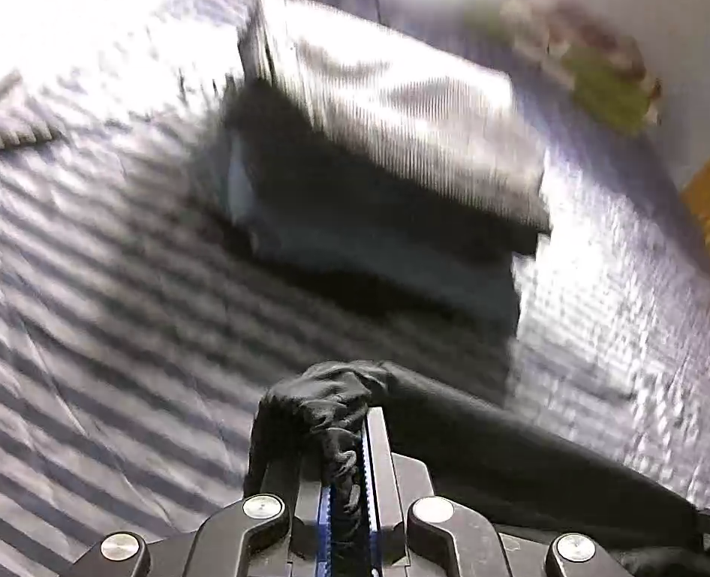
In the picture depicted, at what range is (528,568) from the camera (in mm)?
65

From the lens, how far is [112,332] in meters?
0.242

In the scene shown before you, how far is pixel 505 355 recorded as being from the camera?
419 mm

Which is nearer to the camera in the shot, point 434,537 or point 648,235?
point 434,537

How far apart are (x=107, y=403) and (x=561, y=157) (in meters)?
0.863

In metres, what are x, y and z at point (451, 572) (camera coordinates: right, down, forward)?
(0.015, 0.045, 0.062)

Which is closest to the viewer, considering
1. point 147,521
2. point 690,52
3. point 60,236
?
point 147,521

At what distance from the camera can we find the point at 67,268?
24.9cm

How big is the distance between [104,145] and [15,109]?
0.325 feet

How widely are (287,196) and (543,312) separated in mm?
320

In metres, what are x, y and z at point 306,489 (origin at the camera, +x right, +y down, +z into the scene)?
(-0.010, 0.042, 0.090)

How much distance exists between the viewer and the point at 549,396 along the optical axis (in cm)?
41.1

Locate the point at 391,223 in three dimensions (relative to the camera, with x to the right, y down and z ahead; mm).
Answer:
(27, -48, 339)

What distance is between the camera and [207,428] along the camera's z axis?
0.238 m

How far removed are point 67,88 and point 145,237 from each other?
7.60 inches

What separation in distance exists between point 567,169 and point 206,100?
0.666m

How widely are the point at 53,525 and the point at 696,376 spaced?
2.610 ft

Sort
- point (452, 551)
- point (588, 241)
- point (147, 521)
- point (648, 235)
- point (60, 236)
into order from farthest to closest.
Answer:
1. point (648, 235)
2. point (588, 241)
3. point (60, 236)
4. point (147, 521)
5. point (452, 551)

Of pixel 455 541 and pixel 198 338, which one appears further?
pixel 198 338

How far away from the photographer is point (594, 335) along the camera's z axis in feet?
1.649

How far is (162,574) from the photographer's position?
0.204ft

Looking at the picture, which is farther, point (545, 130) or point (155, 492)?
point (545, 130)

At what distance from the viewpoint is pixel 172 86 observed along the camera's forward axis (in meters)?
0.394
